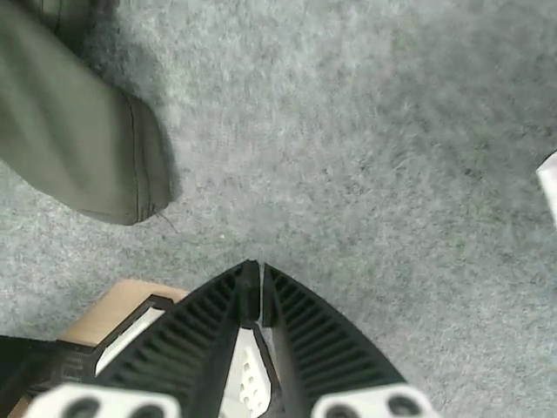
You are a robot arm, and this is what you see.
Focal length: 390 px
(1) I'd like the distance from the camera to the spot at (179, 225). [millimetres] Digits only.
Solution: 222
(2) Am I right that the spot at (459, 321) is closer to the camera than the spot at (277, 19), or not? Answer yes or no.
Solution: No.
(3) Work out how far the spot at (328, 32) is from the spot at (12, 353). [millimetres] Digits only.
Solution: 258
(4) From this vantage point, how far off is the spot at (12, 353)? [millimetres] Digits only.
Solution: 237
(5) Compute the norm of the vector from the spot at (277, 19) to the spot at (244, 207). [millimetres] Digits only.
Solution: 96
